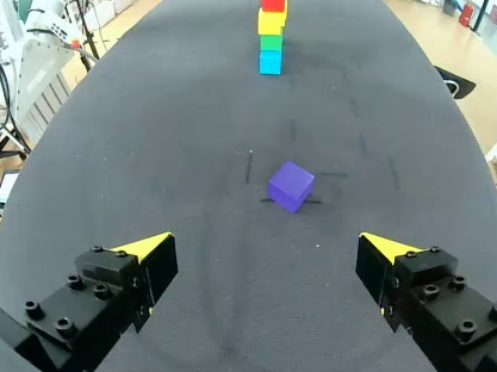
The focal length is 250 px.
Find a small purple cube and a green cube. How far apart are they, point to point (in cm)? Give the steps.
Small purple cube: at (290, 186), depth ≈ 21.2 cm
Green cube: at (269, 43), depth ≈ 33.0 cm
Gap in the image plane ≈ 18.0 cm
Depth gap = 33.0 - 21.2 = 11.8 cm
Total distance = √(gap in the image plane² + depth gap²) = √(18.0² + 11.8²) = 21.5 cm
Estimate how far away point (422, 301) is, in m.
0.053
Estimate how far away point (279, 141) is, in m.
0.282
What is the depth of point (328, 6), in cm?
56.3
